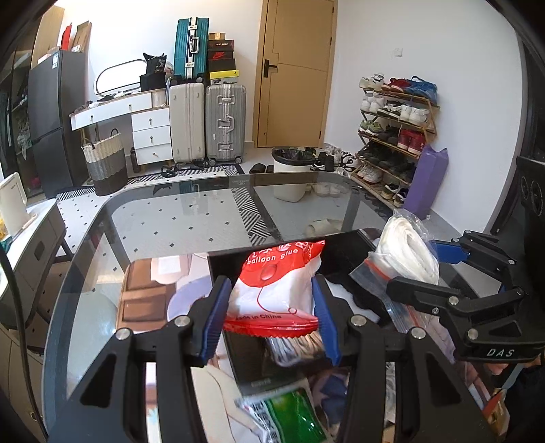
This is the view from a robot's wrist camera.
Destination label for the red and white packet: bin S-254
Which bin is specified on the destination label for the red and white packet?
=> The destination label specifies bin S-254.
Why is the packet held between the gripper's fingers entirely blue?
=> The packet held by the gripper is not blue; it is red and white.
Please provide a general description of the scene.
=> A gripper holds a red and white packet above a black container on a glass-topped table, while a second robotic arm on the right holds a whitish item in clear plastic. Other packets lie in and around the container. In the background, there are suitcases, a white desk with drawers, a wooden door and a rack of shoes.
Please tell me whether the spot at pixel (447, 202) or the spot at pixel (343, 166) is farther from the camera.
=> the spot at pixel (343, 166)
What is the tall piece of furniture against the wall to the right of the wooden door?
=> It is a rack holding several rows of shoes.
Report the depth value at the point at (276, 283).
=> 10.6cm
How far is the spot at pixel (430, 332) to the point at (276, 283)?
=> 24.9cm
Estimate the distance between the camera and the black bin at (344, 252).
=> 24.8cm
